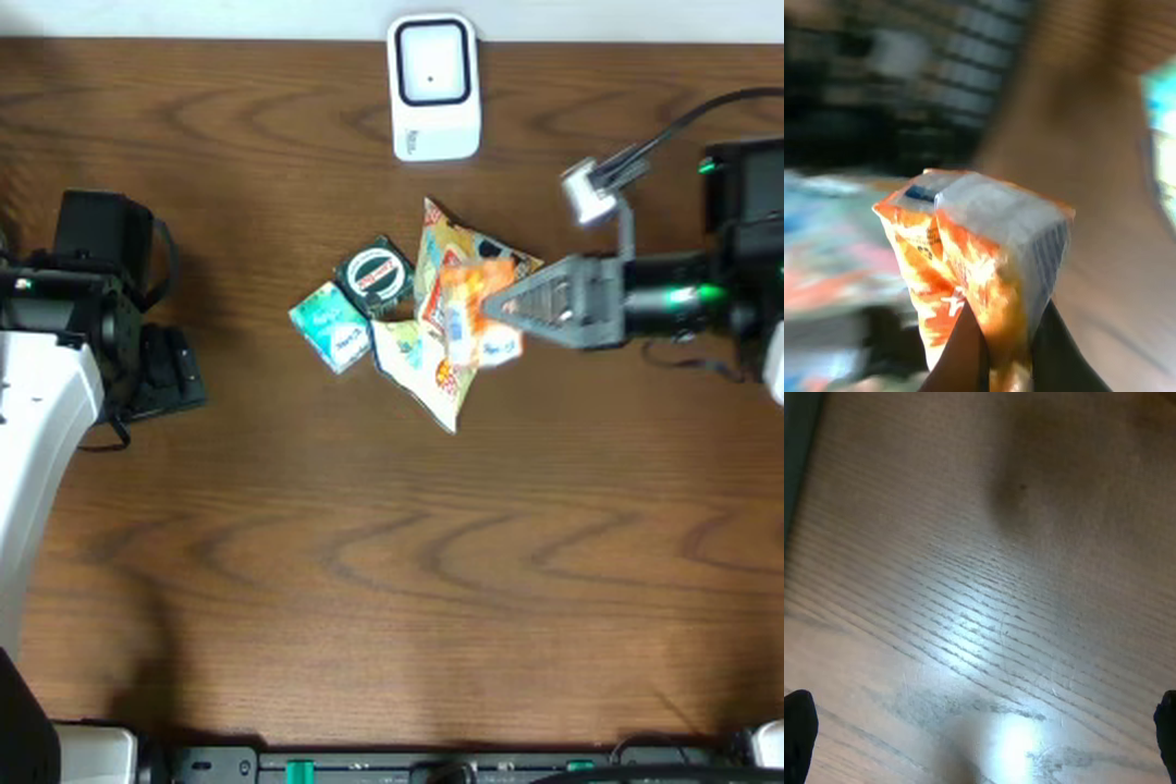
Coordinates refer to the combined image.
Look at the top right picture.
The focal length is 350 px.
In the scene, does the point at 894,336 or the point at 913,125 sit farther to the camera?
the point at 894,336

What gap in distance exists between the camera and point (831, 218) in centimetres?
101.0

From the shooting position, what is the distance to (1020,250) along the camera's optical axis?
7.6cm

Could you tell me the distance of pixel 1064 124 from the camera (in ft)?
1.415

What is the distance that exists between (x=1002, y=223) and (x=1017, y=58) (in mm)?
489

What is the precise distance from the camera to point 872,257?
1.103m

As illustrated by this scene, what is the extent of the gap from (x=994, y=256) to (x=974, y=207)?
0.056ft

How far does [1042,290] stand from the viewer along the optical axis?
79 mm

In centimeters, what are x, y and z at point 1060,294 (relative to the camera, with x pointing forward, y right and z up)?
(38.8, 8.9, -10.9)

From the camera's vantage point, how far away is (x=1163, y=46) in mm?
319

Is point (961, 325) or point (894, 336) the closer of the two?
point (961, 325)

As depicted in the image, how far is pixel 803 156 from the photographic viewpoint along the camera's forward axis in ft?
0.969

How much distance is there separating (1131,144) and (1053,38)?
0.228 meters

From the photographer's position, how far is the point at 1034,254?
3.05 inches

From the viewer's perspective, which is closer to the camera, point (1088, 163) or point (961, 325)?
point (961, 325)

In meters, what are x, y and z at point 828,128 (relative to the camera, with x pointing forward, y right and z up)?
(0.303, -0.127, 0.056)

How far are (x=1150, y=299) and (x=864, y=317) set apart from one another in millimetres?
362
